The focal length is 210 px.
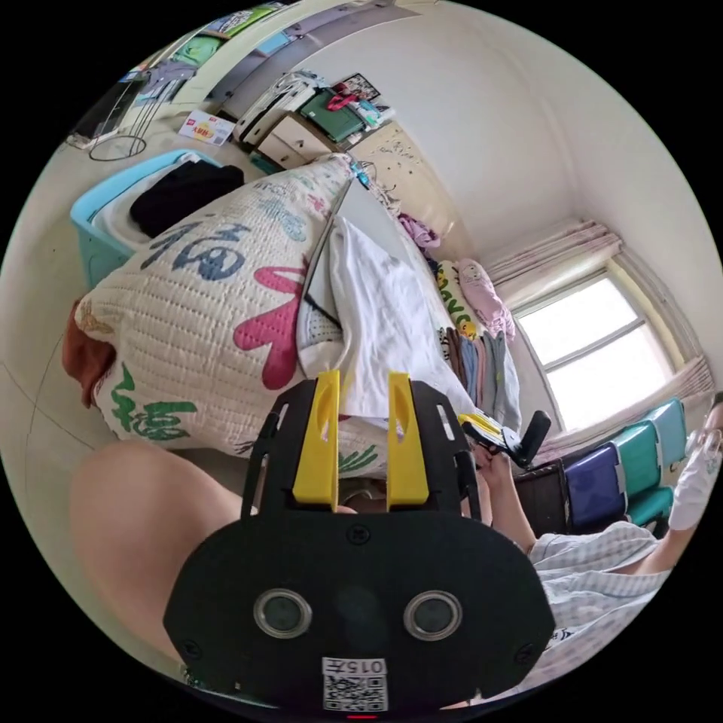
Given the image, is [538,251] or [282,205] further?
[538,251]

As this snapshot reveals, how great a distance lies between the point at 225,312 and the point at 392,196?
84.12 inches

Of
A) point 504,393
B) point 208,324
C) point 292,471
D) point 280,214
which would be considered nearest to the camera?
point 292,471

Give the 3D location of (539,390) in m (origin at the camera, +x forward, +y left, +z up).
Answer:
(1.539, -1.617, -0.196)

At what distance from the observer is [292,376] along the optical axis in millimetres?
187

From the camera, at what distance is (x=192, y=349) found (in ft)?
0.429

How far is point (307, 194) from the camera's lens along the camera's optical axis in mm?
370

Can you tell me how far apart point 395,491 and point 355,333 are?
19.0 centimetres

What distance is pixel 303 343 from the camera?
18.7 centimetres

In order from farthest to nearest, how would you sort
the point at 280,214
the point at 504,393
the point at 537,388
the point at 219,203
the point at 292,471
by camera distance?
1. the point at 537,388
2. the point at 504,393
3. the point at 280,214
4. the point at 219,203
5. the point at 292,471

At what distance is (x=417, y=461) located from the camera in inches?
2.80

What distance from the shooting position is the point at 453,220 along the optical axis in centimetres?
205.7

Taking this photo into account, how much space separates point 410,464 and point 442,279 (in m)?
2.136

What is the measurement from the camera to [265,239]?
19.7cm

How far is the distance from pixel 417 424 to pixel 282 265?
0.213 m

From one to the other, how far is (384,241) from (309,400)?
792mm

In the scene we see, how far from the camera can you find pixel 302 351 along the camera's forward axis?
0.186m

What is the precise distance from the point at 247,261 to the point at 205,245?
0.043 meters

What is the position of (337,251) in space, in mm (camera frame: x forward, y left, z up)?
(298, 40, 183)

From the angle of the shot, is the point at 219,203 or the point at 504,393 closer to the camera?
the point at 219,203

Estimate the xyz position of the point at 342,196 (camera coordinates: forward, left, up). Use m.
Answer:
(0.596, 0.075, 0.608)

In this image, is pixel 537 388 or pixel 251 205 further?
pixel 537 388

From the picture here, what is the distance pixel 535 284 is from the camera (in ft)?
5.830
